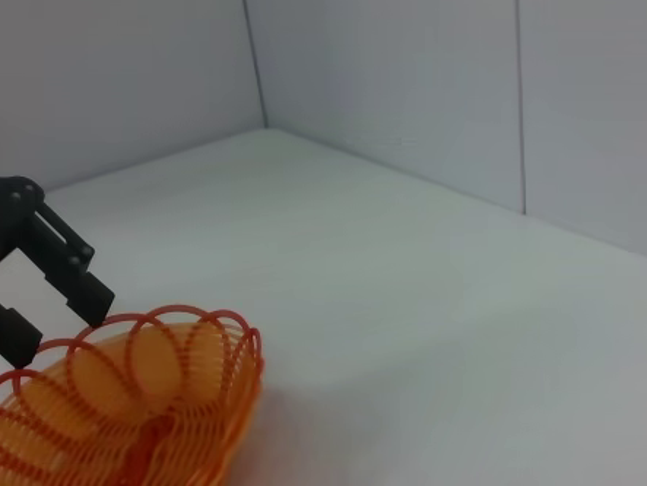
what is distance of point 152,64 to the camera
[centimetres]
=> 86
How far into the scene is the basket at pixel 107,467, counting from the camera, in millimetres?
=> 406
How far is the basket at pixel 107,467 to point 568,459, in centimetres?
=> 21
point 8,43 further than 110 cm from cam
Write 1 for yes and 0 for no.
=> 0
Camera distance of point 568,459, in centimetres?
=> 38
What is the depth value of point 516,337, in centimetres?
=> 48
